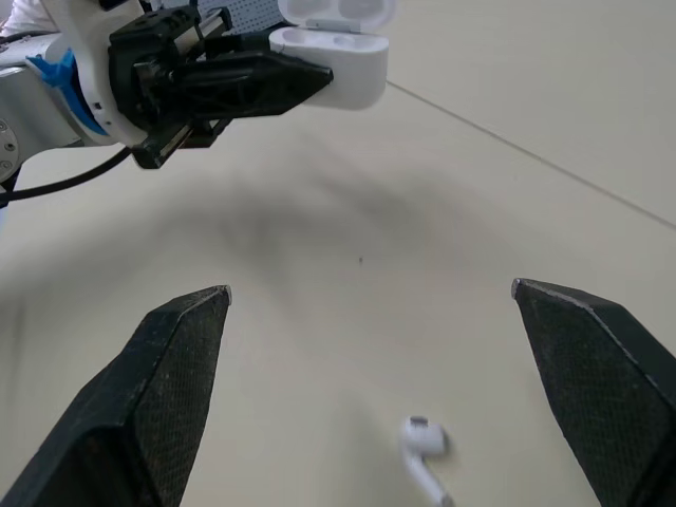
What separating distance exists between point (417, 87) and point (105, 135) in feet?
0.93

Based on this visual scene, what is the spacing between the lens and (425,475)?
0.15 meters

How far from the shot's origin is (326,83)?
0.584 feet

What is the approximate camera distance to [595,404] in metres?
0.07

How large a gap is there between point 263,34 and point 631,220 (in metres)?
0.21

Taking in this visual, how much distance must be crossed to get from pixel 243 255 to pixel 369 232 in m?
0.09

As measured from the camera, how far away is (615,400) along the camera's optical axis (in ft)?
0.21

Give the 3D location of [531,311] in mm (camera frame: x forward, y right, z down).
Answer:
(94, 44, 13)

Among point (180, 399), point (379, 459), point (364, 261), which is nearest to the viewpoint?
point (180, 399)

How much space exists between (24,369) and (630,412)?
1.019 ft

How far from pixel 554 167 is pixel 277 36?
192 millimetres

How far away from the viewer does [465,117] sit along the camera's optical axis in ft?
1.11

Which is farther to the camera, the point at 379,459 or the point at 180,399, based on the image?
the point at 379,459

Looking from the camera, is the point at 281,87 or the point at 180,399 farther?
the point at 281,87

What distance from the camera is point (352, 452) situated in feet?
0.55

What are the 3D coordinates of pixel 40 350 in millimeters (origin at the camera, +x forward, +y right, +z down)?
(262, -192, 61)

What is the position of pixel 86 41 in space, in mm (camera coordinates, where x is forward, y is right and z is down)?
(180, -112, -94)

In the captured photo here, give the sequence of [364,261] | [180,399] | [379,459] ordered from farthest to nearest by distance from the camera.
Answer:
[364,261]
[379,459]
[180,399]

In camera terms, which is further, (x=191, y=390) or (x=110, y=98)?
(x=110, y=98)

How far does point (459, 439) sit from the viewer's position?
0.16 metres

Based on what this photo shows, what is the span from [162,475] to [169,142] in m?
0.17

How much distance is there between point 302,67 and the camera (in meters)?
0.17

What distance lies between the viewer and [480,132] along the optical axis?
317 millimetres
